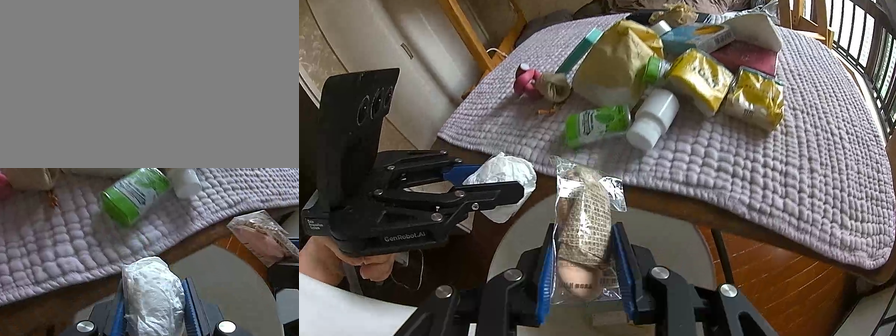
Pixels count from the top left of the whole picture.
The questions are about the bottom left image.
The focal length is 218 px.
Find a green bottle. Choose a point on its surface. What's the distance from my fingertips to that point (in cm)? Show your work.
Where the fingertips would meet: pixel (153, 291), depth ≈ 13.1 cm
Green bottle: pixel (135, 194), depth ≈ 17.1 cm
Forward = object depth − fingertip depth = 17.1 − 13.1 = 4.0 cm
Right of the fingertips ≈ -1.4 cm
Down from the fingertips ≈ -6.7 cm
Straight-line distance = √(forward² + right² + down²) = √(4.0² + (-1.4)² + (-6.7)²) = 7.9 cm
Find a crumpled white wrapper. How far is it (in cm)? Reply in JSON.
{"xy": [152, 301], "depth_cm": 9.1}
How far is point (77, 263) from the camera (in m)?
0.149
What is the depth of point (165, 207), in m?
0.194
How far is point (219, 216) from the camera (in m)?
0.204
